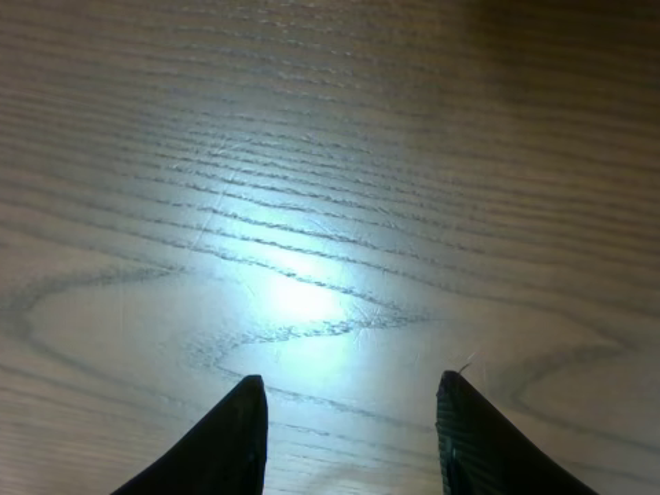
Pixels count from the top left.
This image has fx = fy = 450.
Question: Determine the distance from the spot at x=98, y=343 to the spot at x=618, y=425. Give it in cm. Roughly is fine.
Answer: 25 centimetres

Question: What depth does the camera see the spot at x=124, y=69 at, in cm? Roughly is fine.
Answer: 16 centimetres

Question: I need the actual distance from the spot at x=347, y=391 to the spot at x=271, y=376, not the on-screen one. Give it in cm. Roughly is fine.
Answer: 4 centimetres

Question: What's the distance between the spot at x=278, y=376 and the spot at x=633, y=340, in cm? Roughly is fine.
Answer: 16 centimetres

